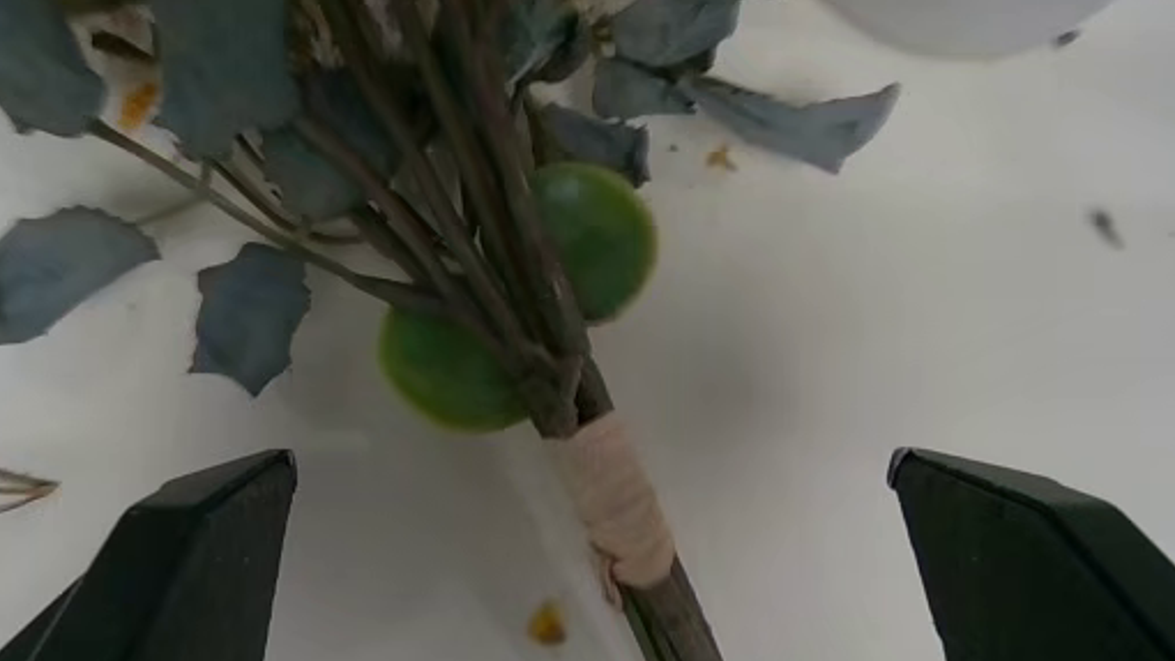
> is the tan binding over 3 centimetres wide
No
